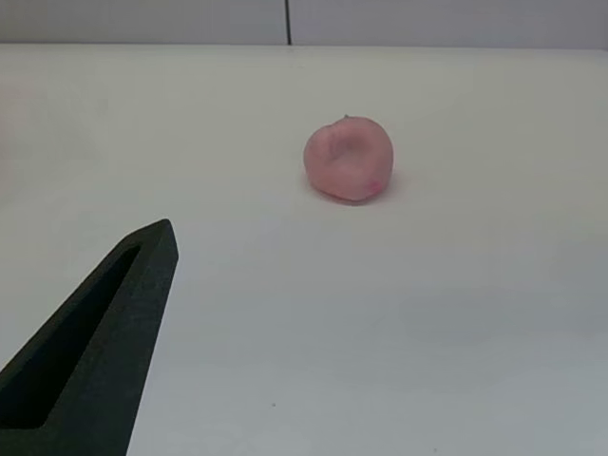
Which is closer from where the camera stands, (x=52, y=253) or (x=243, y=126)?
(x=52, y=253)

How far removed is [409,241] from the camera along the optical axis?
1.370 feet

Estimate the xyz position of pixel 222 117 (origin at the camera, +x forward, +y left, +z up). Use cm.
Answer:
(57.8, 7.3, 10.1)

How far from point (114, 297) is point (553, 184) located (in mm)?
431

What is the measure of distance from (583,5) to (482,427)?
0.531m

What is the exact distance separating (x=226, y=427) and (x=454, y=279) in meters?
0.170

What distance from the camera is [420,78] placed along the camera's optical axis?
632mm

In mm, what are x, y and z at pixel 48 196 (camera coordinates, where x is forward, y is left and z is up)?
(484, 192, 23)

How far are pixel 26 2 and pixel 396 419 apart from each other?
0.636 metres

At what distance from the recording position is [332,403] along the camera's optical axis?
12.32 inches

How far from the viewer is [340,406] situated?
1.022ft

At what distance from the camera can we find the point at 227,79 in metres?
0.648

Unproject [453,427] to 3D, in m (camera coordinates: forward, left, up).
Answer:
(0.296, -0.075, -0.100)

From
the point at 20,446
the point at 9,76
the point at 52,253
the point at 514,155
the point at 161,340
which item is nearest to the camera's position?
the point at 20,446

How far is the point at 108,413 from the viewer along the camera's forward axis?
8.9cm

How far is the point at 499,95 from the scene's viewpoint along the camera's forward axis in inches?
23.38

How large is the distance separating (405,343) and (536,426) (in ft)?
0.274

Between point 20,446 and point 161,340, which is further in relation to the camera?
point 161,340

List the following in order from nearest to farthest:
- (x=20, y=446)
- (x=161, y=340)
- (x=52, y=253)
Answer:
(x=20, y=446)
(x=161, y=340)
(x=52, y=253)

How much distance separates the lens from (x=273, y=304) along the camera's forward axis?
374mm

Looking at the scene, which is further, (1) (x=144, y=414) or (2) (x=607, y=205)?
(2) (x=607, y=205)

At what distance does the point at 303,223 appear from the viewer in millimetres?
440

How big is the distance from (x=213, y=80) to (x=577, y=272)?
41.5cm
